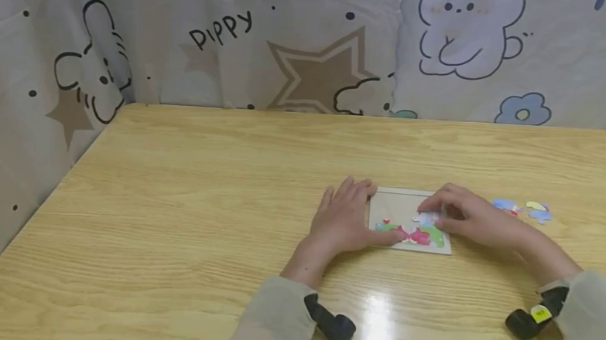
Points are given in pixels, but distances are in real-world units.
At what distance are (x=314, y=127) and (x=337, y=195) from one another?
0.633 feet

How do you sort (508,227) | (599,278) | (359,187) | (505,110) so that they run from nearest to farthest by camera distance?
(599,278) → (508,227) → (359,187) → (505,110)

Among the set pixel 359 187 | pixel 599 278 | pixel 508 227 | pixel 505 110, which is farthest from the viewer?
pixel 505 110

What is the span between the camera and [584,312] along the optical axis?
37.3cm

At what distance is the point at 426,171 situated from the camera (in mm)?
611

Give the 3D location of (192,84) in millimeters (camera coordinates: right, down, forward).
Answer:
(-211, -182, 722)

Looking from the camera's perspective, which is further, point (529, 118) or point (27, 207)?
point (529, 118)

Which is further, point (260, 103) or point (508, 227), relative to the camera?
point (260, 103)

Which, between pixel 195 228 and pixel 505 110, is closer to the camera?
pixel 195 228

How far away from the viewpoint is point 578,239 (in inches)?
20.17

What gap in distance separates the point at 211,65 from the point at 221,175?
9.20 inches

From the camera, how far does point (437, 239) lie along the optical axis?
1.702ft

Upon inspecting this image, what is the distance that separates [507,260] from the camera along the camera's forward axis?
1.635 ft

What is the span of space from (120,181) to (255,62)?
306 millimetres

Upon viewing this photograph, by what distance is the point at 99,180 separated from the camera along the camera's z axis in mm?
623

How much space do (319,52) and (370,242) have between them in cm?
34.6

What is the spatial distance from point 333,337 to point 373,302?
7.1cm

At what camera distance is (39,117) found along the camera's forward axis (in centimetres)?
55.9

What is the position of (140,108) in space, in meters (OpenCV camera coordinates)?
(-0.317, -0.135, 0.749)

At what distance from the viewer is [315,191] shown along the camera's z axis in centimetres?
58.5

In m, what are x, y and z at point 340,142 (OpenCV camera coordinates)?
(0.067, -0.055, 0.668)

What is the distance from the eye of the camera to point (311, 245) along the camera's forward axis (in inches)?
17.80

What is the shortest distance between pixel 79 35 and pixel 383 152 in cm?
55.2
